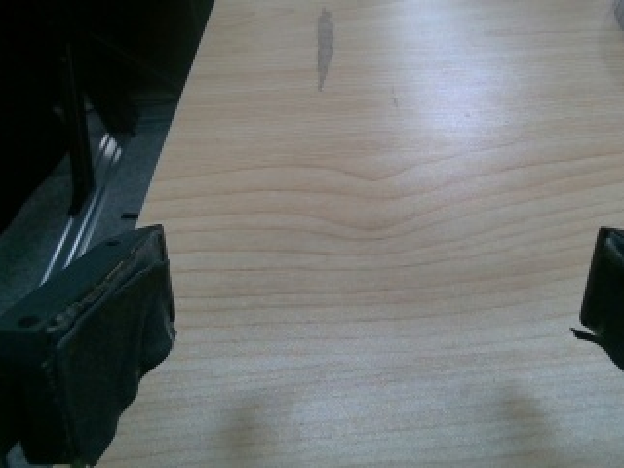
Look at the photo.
### Judging from the image, how far is the point at (357, 258) from the point at (498, 225)? [centimeters]
4.9 centimetres

### How far from the camera would you say the point at (498, 225) is? [centimeters]
14.0 centimetres

### As seen in the photo, which lies farther from the camera: the point at (359, 285) or the point at (404, 188)?
The point at (404, 188)

### depth from camera for the point at (548, 408)
[centimeters]
10.2 centimetres

### Depth reading at the point at (266, 418)? [centimeters]
10.9 centimetres

### Taking depth into account, what's the distance between the point at (359, 285) and the point at (548, 408)? [centimeters]
6.0 centimetres

